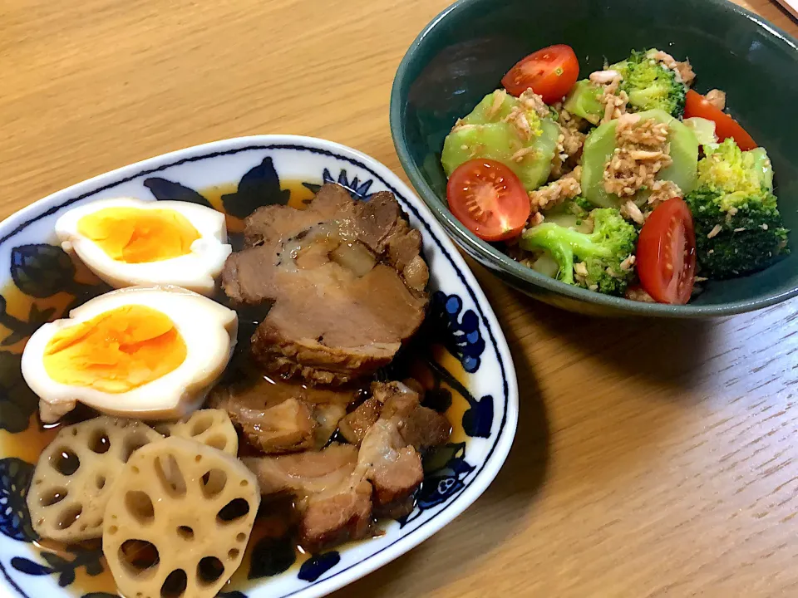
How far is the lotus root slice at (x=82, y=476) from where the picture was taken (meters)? Approx. 0.222 meters.
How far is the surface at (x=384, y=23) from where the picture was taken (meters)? Approx. 0.313 meters.
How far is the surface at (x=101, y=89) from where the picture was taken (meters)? Approx. 0.296 meters.
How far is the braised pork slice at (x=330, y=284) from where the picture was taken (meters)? Approx. 0.246 meters.
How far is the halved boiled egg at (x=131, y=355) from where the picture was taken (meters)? Approx. 0.235 meters.
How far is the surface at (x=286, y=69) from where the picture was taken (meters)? Approx. 0.302 meters.
